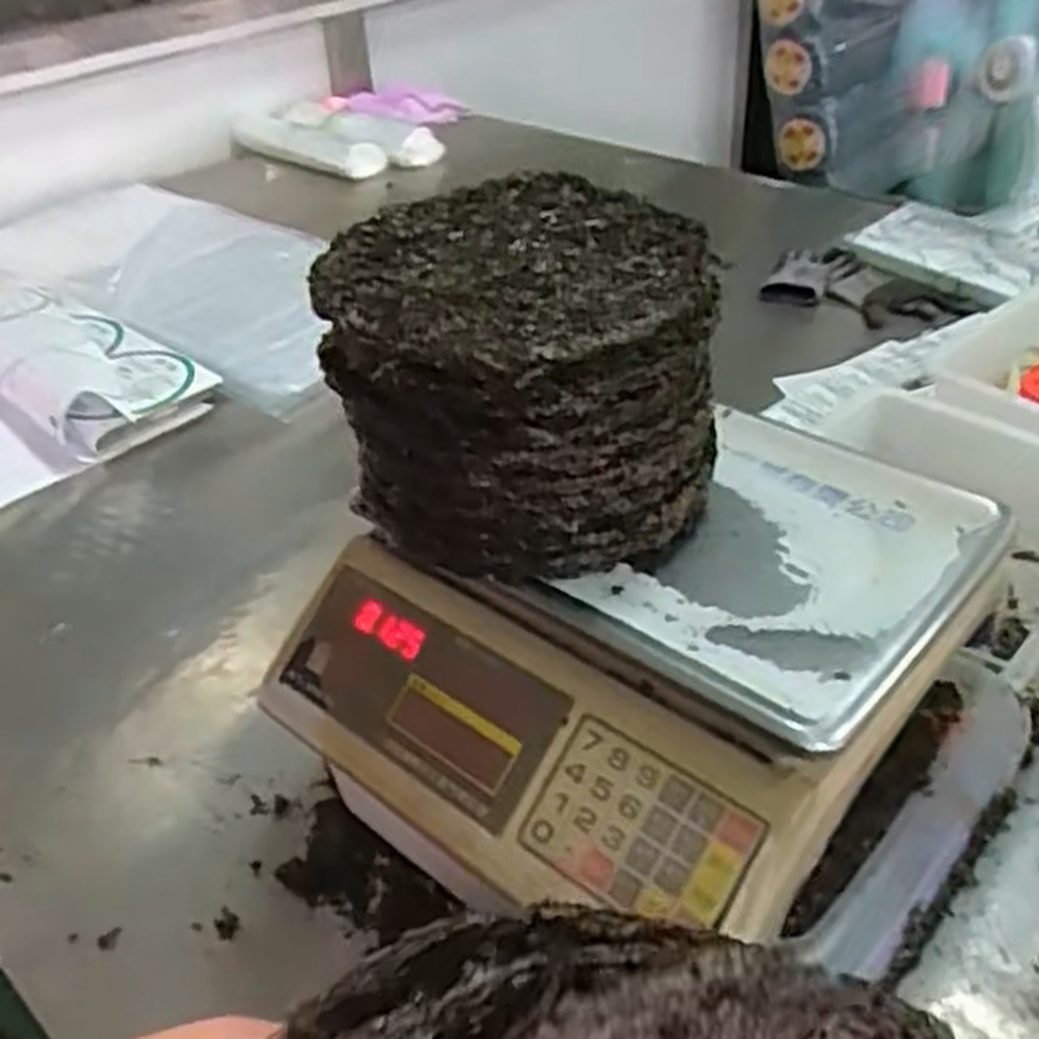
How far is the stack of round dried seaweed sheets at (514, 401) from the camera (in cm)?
60.0
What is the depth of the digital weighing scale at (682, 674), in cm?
61.5
